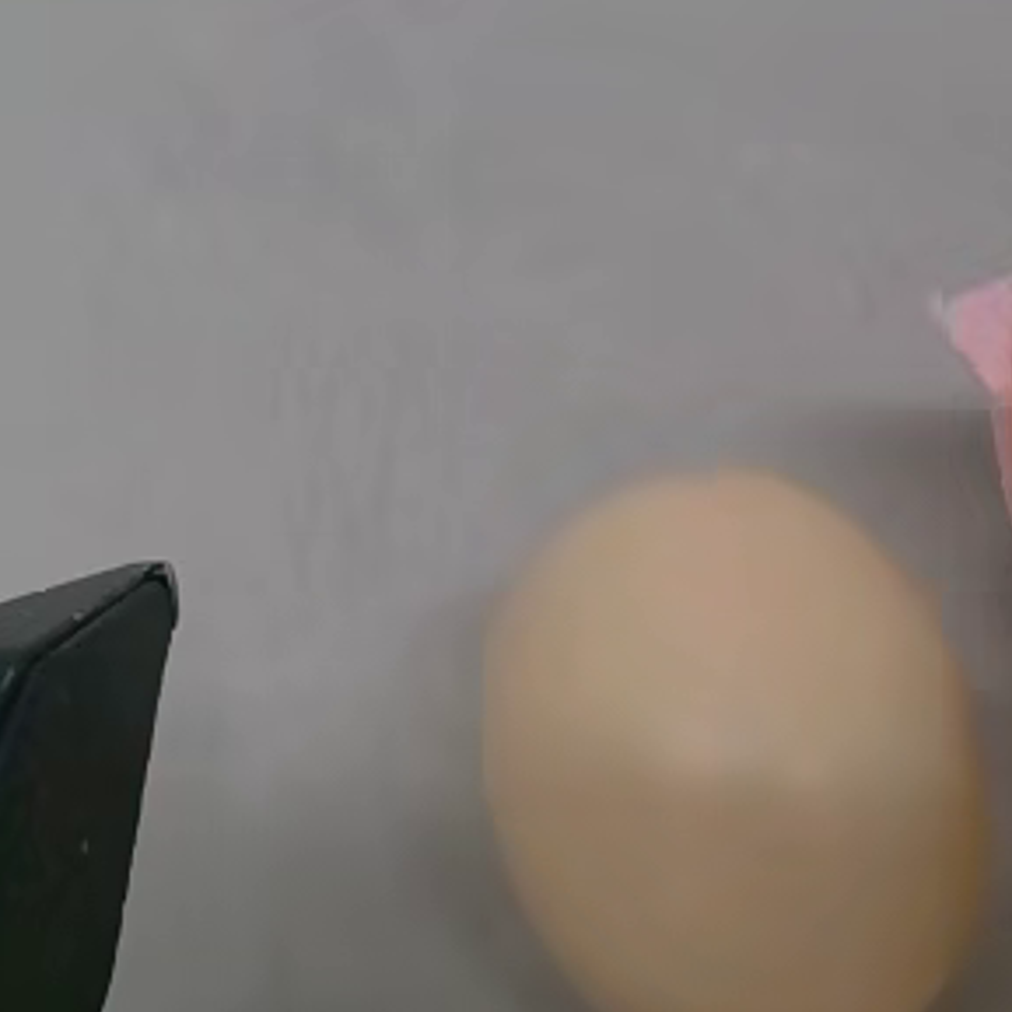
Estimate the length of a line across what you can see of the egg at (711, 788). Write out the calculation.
True size: about 3.5 cm
Endpoints: (493, 825), (973, 745)
Size in pixels = sqrt((973 - 493)^2 + (825 - 745)^2) = 487 px
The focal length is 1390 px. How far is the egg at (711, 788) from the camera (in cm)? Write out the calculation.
Distance from the camera = focal length * true size / size in pixels = 1390 * 3.5 / 487 = 10.0 cm
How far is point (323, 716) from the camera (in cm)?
12.5
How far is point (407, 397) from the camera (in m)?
0.15
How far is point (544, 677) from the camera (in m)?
0.10
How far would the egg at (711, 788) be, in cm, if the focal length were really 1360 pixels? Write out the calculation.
Distance from the camera = focal length * true size / size in pixels = 1360 * 3.5 / 487 = 9.8 cm
